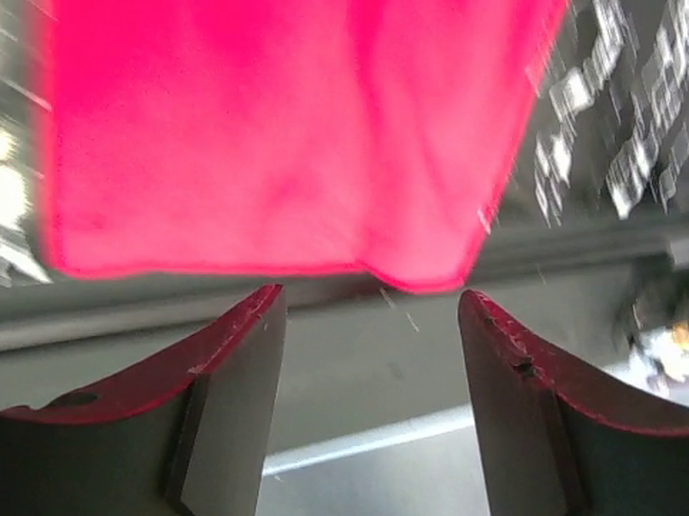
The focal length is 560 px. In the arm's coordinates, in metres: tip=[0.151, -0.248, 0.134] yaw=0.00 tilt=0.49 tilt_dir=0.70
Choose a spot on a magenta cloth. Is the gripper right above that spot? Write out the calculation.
Magenta cloth: pixel (296, 72)
Spot straight below the gripper: (271, 138)
Gap right in the image ≈ 0.013 m
Gap up in the image ≈ 0.029 m
Image right, in the arm's axes = (cos(yaw), sin(yaw)) = (cos(0.00), sin(0.00)) = (1.000, 0.000)
Image up, in the arm's axes = (-sin(yaw), cos(yaw)) = (0.000, 1.000)
Move = gap right · image right + gap up · image up = 0.013 · (1.000, 0.000) + 0.029 · (0.000, 1.000) = (0.013, 0.029) m
Target = tip + move = (0.151, -0.248) + (0.013, 0.029) = (0.164, -0.219) m
Length of the move = √(0.013² + 0.029²) = 0.032 m
Lined up (within 0.02 m)? 0.032 ≥ 0.02, so no
